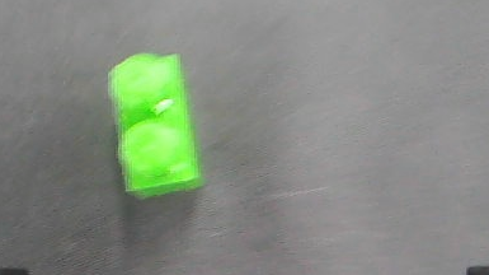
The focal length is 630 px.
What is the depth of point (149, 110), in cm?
30.7
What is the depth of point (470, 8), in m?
0.348
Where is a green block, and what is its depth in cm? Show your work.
Position in the image: (159, 158)
Edges: (118, 129), (190, 117)
Size in pixels = √((190 − 118)² + (129 − 117)²) = 73 px
Real size ≈ 3.7 cm
Distance = focal length × real size / size in pixels = 630 × 3.7 / 73 = 31.9 cm
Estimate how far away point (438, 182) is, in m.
0.327
